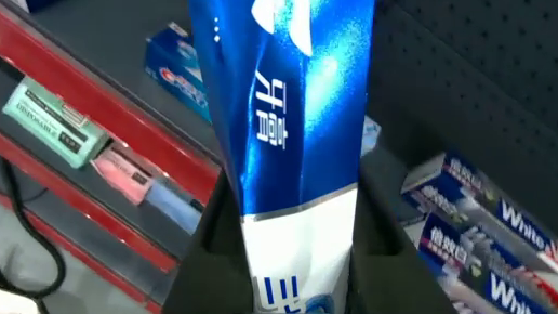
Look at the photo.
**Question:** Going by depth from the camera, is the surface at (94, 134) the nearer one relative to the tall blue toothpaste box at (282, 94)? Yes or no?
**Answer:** No.

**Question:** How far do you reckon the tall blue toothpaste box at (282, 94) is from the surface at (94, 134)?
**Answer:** Looks like 0.64 metres.

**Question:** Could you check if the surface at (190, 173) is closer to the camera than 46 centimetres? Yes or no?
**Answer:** Yes.

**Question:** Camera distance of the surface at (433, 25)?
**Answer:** Looks like 0.44 metres.

